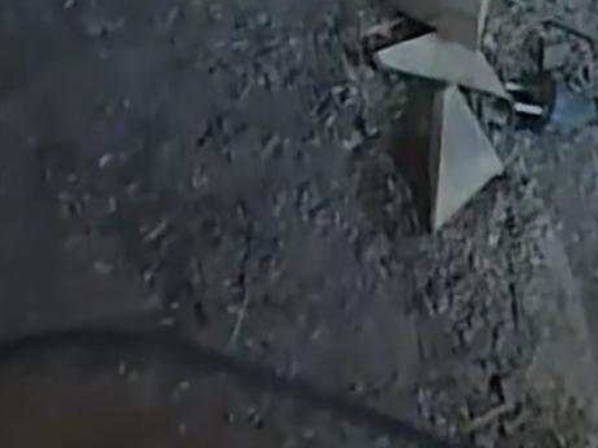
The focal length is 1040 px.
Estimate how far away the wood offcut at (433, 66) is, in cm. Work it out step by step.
Opposite edges: (373, 56), (506, 91)
True span ~ 7.5 cm
Apparent span = sqrt((506 - 373)**2 + (91 - 56)**2) = 138 px
Distance from the camera = focal length * true span / apparent span = 1040 * 7.5 / 138 = 56.5 cm
